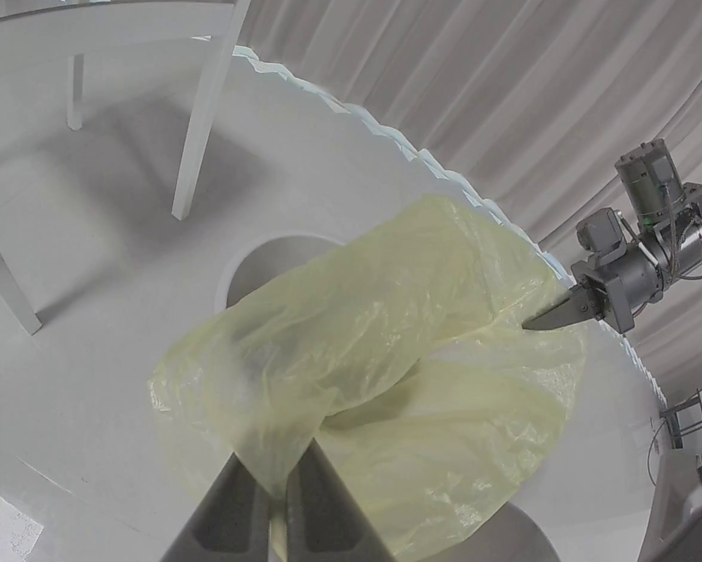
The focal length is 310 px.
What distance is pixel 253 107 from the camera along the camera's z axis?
898 millimetres

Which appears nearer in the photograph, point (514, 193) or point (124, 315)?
point (124, 315)

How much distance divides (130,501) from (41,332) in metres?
0.27

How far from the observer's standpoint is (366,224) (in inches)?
33.53

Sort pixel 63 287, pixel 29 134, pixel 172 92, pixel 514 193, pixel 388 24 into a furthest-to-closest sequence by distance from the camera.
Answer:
1. pixel 514 193
2. pixel 388 24
3. pixel 172 92
4. pixel 29 134
5. pixel 63 287

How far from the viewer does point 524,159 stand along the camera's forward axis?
1.33 m

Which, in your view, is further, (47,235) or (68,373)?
(47,235)

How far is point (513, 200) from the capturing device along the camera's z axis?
1.50 meters

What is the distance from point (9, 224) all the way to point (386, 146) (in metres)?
1.28

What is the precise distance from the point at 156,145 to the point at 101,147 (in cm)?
13.0

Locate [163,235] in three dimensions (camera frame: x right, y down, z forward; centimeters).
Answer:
(-33.4, -8.3, 48.6)

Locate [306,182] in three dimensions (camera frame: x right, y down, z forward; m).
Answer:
(-0.112, -0.266, 0.807)

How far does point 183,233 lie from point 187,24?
0.37 metres

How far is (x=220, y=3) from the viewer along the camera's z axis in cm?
24.7

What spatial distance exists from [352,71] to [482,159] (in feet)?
2.30

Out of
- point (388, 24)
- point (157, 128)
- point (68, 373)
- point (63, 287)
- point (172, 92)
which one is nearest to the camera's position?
point (68, 373)

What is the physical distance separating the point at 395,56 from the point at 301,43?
0.39m

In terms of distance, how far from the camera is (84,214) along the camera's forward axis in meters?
0.41

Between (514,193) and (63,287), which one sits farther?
(514,193)

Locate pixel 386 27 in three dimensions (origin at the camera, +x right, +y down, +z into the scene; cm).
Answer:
(19.0, -96.0, 100.5)

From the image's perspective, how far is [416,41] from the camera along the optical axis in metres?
1.04

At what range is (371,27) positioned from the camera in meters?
1.01

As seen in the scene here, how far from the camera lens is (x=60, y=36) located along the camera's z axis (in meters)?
0.12
